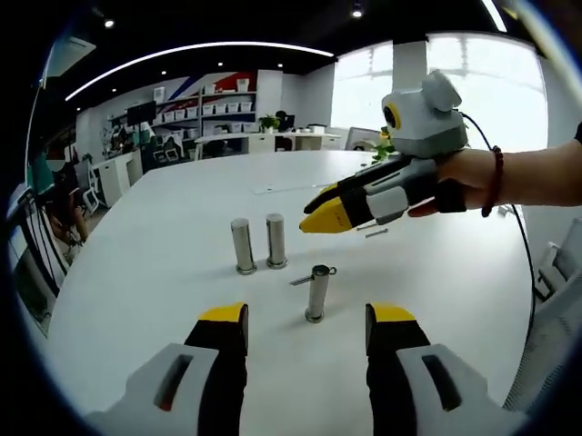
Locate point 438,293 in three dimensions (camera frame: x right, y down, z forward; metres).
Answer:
(0.175, 0.094, 0.188)

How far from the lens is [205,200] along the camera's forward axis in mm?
404

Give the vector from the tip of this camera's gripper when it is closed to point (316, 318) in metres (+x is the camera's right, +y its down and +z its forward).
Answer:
(0.009, 0.034, 0.050)

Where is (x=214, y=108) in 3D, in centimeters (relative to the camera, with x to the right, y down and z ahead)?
(-232.7, -296.8, 404.8)

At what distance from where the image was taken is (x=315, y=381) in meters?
0.112

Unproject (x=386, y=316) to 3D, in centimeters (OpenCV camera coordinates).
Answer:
(4.4, 5.0, 8.5)

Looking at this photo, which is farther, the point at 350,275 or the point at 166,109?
the point at 166,109

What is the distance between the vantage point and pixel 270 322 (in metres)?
0.163

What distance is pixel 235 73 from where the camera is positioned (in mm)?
4010

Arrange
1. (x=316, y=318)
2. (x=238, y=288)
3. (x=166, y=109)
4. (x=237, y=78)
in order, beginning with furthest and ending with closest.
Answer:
(x=237, y=78)
(x=166, y=109)
(x=238, y=288)
(x=316, y=318)

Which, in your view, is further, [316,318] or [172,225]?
[172,225]

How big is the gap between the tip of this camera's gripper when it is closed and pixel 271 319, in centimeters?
7.1

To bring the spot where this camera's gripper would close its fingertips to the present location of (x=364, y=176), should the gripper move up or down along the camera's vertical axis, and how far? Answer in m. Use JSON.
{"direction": "up", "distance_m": 0.105}

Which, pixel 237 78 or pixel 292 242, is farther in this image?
pixel 237 78

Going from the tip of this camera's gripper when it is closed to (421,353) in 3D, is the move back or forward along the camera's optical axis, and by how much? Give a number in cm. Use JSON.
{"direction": "back", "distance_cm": 6.4}

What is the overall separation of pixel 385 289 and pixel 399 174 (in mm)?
134

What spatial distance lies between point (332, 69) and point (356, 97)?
136.4 centimetres

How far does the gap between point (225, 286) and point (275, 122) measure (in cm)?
347.3

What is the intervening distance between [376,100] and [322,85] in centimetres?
211.0

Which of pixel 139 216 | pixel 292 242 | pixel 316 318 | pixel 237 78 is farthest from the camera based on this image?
pixel 237 78

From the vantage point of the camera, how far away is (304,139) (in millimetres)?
3550

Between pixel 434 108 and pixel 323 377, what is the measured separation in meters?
0.235

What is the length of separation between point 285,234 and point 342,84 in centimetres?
456.4

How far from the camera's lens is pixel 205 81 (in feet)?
12.418

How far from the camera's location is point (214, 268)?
0.220 m

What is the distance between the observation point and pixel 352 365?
0.124 meters

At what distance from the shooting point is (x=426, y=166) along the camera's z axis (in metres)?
0.130
